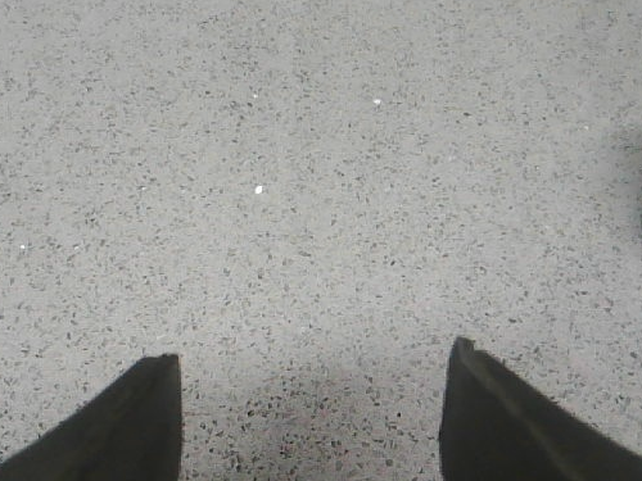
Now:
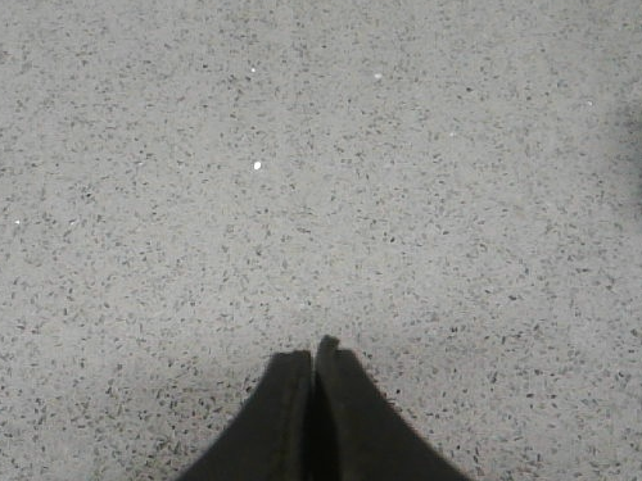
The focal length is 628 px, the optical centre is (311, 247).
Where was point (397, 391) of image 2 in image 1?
[398, 415]
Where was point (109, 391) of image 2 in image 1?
hidden
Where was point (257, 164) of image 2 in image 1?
[258, 189]
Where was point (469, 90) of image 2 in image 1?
[467, 115]
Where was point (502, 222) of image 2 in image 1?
[501, 245]
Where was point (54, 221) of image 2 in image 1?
[58, 245]
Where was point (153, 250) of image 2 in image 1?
[155, 274]
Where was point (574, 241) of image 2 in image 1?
[573, 264]
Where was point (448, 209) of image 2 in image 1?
[448, 232]
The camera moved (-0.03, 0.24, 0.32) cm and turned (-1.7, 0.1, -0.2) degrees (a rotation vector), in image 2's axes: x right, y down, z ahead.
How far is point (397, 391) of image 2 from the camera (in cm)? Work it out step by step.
Match in image 1: (398, 415)
Lens distortion: small
Corrected for the turn = (398, 415) rotated by (1.7, -0.1, 0.2) degrees = (396, 395)
Shift in y = 395 - 391 = 4 px, too small to triangulate
Estimated depth ≈ 26.4 cm
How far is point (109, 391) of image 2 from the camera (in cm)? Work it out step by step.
Match in image 1: hidden, so can't triangulate
Estimated depth ≈ 26.1 cm
